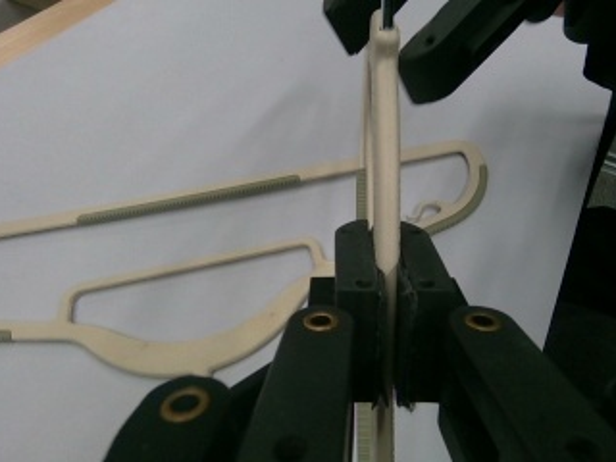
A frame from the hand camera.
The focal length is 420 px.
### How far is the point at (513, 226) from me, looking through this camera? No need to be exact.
Depth: 10 inches.

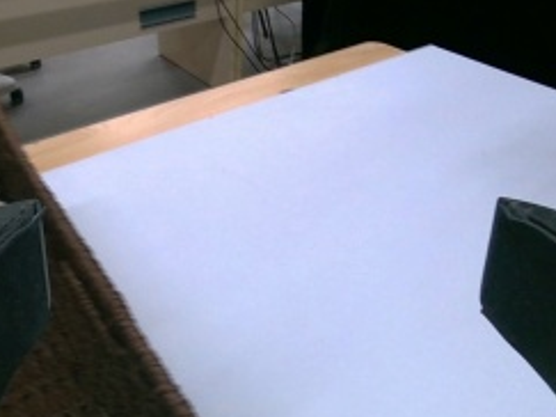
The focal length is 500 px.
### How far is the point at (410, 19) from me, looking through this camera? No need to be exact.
Depth: 57 inches.

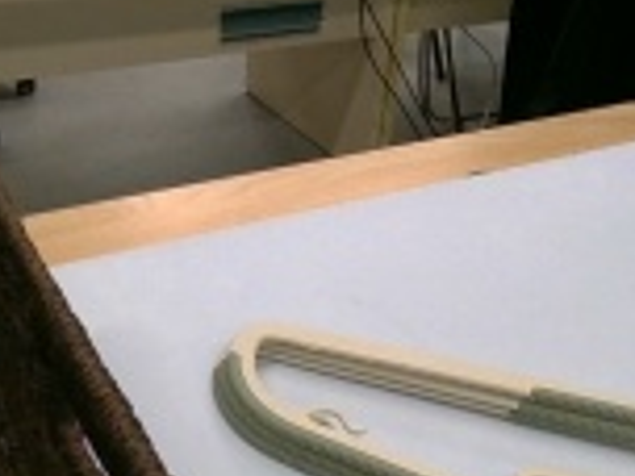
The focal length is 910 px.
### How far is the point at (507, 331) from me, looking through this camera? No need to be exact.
Depth: 18 inches.

